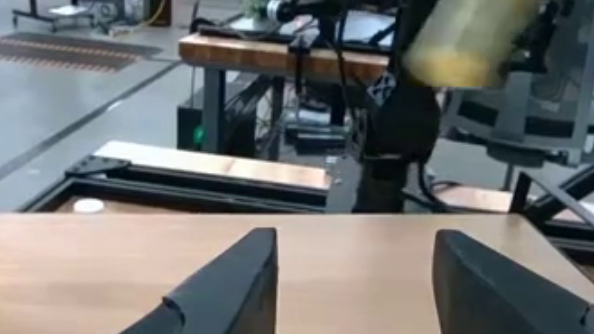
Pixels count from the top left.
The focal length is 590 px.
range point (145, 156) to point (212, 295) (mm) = 756
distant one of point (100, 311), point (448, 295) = point (100, 311)
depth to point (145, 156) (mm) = 806
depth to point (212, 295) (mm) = 76
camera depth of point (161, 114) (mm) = 3616
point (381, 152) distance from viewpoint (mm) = 635
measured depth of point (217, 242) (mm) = 339
